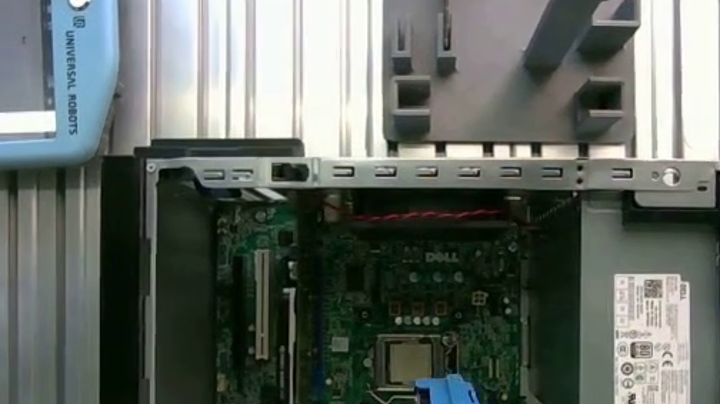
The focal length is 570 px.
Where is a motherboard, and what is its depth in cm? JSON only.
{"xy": [323, 390], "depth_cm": 44.9}
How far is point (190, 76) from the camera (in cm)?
46.7
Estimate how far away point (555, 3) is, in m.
0.360
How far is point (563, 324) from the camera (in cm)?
34.8
